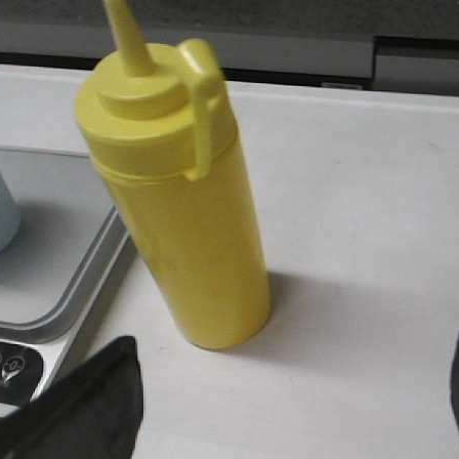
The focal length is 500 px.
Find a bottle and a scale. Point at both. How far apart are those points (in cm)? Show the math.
Bottle: at (152, 108), depth ≈ 18.5 cm
Scale: at (49, 274), depth ≈ 30.4 cm
Difference across the image ≈ 11.8 cm
Depth difference = 30.4 − 18.5 = 11.9 cm
Total distance = √(difference across the image² + depth difference²) = √(11.8² + 11.9²) = 16.8 cm
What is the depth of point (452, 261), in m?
0.340
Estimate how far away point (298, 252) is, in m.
0.353
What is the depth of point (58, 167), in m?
0.365
